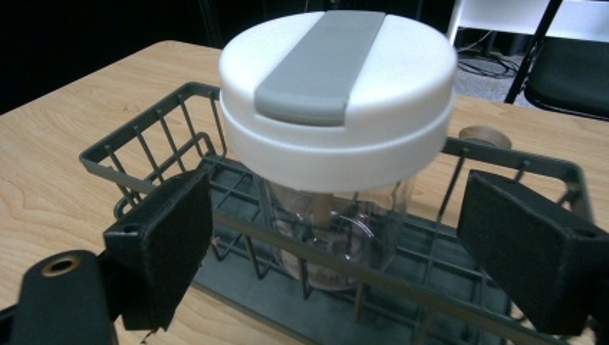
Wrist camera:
What's the depth of the point at (323, 56) in this frame?
100 millimeters

Could you work out the distance between the point at (323, 56) and the point at (155, 219)?
69 millimeters

When you look at this picture and think about how far things are from the camera, which would you say is nearer, the point at (91, 78) or the point at (155, 219)?
The point at (155, 219)

Along the optical axis, what's the offset from the point at (283, 216) to the point at (457, 256)?
70 millimeters

quick q: the point at (473, 85) under 600 millimeters from the cam? Answer yes or no.
No

